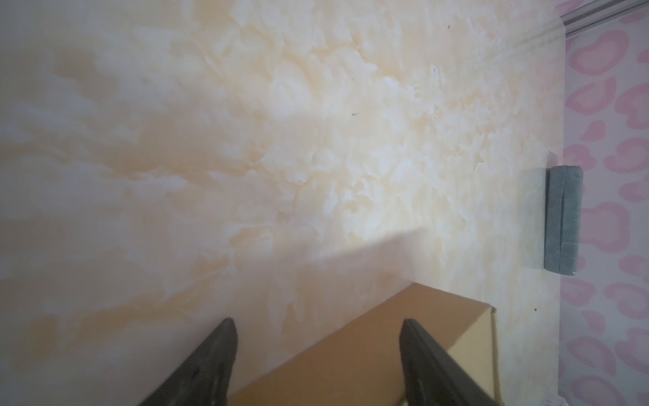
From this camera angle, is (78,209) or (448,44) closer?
(78,209)

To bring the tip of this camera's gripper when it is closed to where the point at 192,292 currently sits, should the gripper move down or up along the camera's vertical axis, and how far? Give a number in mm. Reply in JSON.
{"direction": "up", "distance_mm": 17}

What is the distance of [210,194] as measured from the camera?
3.69 inches

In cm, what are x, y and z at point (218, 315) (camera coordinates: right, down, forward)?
(-4.2, 4.5, 9.6)

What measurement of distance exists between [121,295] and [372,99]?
0.15m

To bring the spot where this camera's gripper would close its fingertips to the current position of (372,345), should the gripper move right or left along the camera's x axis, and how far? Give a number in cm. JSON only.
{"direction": "right", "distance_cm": 3.0}

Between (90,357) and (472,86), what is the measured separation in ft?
1.02

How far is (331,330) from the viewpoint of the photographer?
0.426 ft

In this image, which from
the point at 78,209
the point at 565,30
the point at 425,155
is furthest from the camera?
the point at 565,30

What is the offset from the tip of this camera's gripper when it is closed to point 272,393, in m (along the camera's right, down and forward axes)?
(-0.019, 0.028, 0.007)

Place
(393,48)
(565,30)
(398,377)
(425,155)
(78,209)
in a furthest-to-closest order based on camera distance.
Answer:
(565,30) > (425,155) > (393,48) > (398,377) > (78,209)

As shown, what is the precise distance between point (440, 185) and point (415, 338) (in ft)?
0.47

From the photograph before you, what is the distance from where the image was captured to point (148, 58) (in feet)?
0.27

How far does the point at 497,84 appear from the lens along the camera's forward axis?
255 millimetres

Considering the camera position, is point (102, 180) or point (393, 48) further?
point (393, 48)

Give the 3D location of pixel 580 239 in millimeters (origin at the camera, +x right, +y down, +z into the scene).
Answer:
(542, 70, 464)

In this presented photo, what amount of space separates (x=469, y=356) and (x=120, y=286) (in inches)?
6.29

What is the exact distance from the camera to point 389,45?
0.15 m

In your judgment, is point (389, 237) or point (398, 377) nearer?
point (398, 377)

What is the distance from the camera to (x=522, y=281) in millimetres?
316

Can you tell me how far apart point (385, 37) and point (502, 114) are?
0.21m

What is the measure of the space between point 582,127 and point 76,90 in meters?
0.73

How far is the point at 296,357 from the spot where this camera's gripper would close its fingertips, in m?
0.03

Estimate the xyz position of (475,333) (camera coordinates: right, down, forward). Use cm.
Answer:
(8.5, 6.5, 12.1)

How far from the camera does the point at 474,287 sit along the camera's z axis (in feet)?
0.76

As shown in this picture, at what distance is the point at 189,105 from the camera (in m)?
0.09

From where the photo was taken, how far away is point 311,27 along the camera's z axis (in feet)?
0.39
